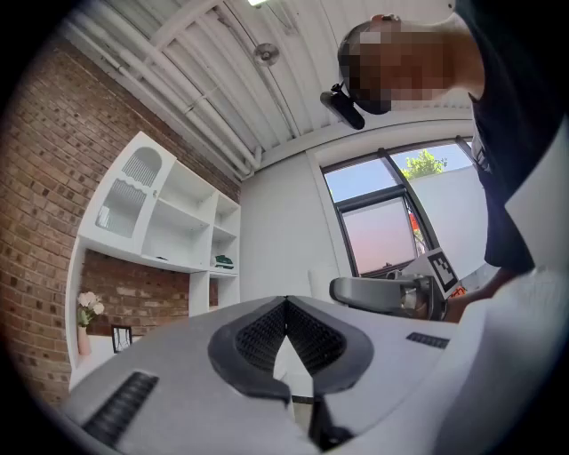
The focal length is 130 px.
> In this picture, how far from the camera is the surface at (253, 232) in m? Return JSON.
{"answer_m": 1.58}
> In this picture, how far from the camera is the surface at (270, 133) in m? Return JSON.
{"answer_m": 1.69}
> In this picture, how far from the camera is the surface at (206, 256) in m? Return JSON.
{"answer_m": 0.83}
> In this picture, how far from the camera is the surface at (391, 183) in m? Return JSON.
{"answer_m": 1.47}
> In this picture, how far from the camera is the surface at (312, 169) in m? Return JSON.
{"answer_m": 1.58}
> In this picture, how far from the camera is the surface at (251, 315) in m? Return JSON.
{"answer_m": 0.07}
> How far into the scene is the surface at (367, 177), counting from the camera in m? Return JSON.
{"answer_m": 1.63}
